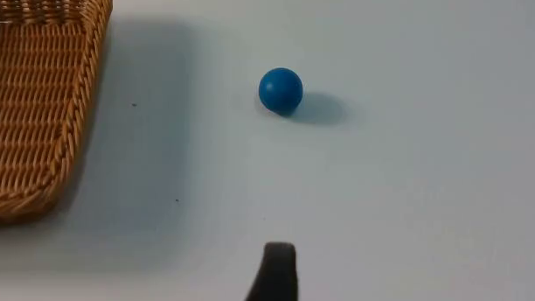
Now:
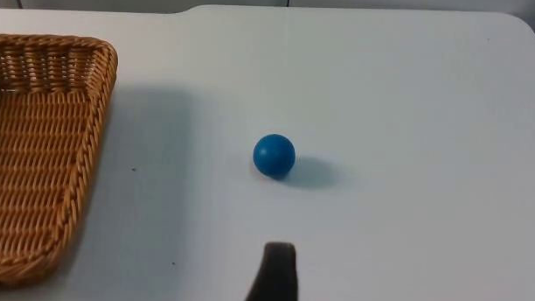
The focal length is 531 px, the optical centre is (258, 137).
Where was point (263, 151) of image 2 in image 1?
[269, 86]
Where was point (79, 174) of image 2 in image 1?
[76, 107]
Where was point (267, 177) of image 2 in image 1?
[272, 113]
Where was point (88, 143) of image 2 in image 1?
[84, 75]
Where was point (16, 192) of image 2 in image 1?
[11, 127]
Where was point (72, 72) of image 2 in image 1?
[67, 2]
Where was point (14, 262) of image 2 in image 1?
[9, 196]
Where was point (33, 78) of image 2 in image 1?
[26, 9]
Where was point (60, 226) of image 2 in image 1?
[57, 160]
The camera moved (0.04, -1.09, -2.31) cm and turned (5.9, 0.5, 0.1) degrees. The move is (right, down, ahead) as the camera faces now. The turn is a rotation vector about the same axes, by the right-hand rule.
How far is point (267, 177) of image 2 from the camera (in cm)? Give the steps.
In image 1: (272, 113)
Lens distortion: small
With the camera's turn undone = (272, 113) rotated by (-5.9, -0.5, -0.1) degrees = (267, 168)
Parallax in y = 168 - 177 = -9 px, too small to triangulate
Depth ~ 55.0 cm
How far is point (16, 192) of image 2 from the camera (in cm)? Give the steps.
In image 1: (11, 127)
Lens distortion: small
With the camera's turn undone = (11, 127) rotated by (-5.9, -0.5, -0.1) degrees = (5, 182)
Parallax in x = 5 - 16 = -11 px
Pixels from centre = 5 - 258 = -253 px
Depth = (focal length * move right - pixels from centre * move ahead) / parallax = (531 * 0.04 - (-253) * (-2.31)) / (-11) = (21.24 - 584.43) / (-11) = -563.19 / (-11) = 51.2 cm
